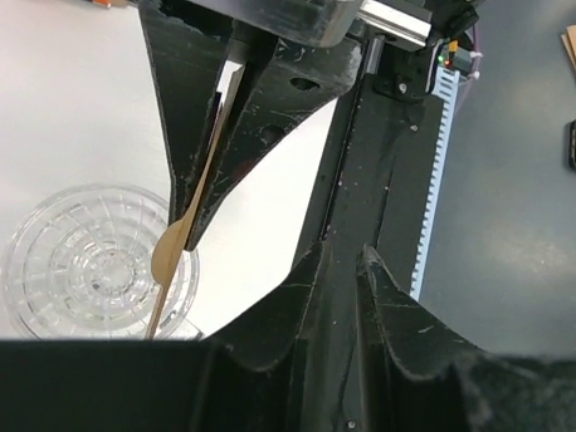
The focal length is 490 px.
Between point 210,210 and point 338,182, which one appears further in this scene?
point 338,182

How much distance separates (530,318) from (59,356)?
66.7cm

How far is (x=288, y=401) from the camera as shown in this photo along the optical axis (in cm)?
6.3

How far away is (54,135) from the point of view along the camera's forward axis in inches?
19.83

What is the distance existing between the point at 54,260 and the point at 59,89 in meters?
0.262

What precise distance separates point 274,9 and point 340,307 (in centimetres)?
50.0

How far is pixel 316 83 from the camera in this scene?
4.90 inches

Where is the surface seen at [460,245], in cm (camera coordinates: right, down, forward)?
(21.6, 3.7, 59.8)

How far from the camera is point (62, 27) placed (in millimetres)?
521

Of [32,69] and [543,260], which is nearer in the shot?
[32,69]

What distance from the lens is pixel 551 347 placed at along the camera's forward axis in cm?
60.6

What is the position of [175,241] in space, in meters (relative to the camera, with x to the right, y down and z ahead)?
(-0.042, 0.010, 0.193)

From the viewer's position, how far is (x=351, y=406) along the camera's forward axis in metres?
0.530

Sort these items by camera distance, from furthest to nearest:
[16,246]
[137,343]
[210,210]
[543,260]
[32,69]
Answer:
[543,260]
[32,69]
[16,246]
[210,210]
[137,343]

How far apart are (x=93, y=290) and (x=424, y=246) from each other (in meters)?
0.378

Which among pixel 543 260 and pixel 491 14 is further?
pixel 491 14

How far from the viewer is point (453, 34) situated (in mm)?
532

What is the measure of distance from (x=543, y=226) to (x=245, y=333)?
2.152ft

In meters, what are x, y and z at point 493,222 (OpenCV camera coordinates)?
(0.267, 0.009, 0.615)

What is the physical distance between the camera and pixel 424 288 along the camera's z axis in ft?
1.890

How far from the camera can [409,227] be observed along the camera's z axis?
58.2 cm

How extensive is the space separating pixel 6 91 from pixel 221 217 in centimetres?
24.1

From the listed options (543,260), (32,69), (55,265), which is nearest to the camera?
(55,265)
